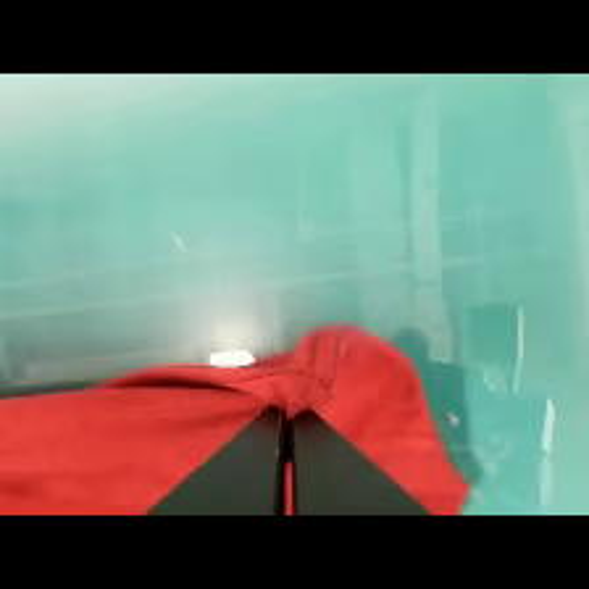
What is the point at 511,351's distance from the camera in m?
0.28

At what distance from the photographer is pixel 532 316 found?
0.897 feet

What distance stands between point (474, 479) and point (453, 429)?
0.080ft

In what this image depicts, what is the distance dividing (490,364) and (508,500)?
0.06 metres

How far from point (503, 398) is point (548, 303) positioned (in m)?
0.05

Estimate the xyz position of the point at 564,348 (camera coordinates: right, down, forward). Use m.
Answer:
(0.137, 0.009, 0.270)

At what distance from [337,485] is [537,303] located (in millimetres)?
197

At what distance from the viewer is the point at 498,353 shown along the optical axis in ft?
0.91

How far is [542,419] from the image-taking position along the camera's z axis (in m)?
0.27

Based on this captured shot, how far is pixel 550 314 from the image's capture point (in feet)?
0.89

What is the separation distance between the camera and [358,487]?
114mm

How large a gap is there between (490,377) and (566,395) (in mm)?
32

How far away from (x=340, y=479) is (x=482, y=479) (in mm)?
188

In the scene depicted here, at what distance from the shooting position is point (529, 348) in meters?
0.27

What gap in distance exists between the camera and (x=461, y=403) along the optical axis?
281 mm

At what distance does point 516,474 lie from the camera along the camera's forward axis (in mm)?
274

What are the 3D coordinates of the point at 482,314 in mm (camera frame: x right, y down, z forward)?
(105, -6, 279)

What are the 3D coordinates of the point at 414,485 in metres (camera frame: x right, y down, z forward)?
(0.072, 0.071, 0.273)
